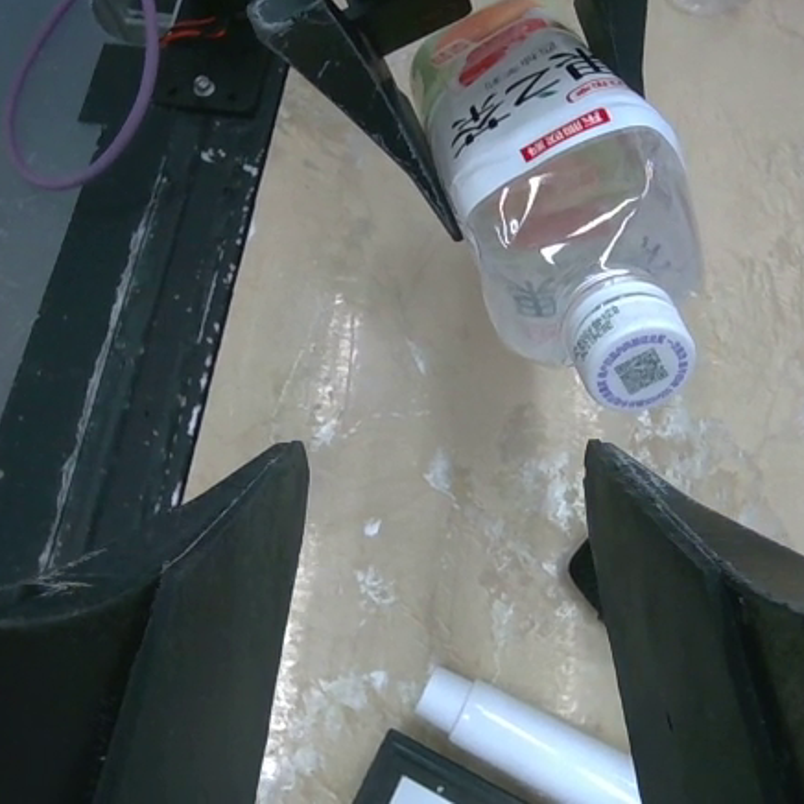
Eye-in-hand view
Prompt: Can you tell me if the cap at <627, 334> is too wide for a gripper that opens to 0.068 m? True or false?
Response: false

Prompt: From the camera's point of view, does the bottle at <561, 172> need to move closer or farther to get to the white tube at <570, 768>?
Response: farther

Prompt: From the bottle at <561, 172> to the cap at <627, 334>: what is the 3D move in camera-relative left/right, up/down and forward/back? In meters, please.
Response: right by 0.012 m, down by 0.048 m, back by 0.028 m

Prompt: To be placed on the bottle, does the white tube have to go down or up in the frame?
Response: up

